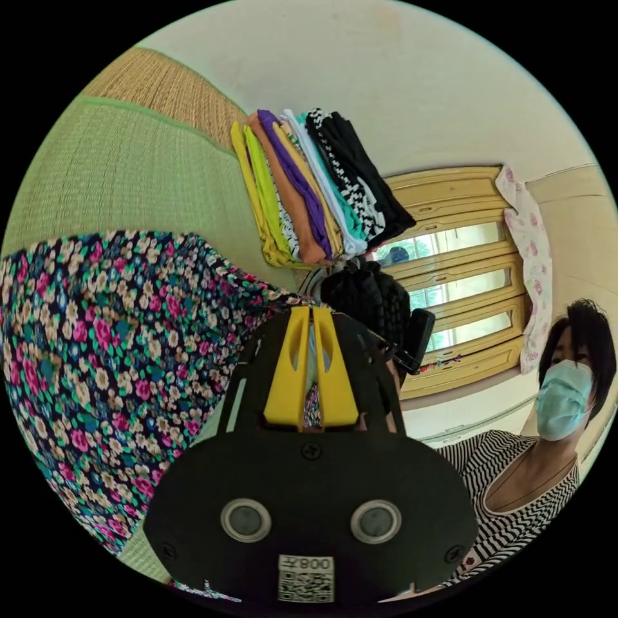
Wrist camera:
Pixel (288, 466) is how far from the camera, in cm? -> Roughly 4.3 cm
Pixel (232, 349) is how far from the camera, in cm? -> Roughly 19.4 cm
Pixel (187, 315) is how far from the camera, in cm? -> Roughly 15.0 cm
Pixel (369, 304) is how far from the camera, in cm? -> Roughly 38.4 cm
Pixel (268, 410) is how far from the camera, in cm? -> Roughly 6.4 cm
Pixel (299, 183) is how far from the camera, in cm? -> Roughly 27.5 cm
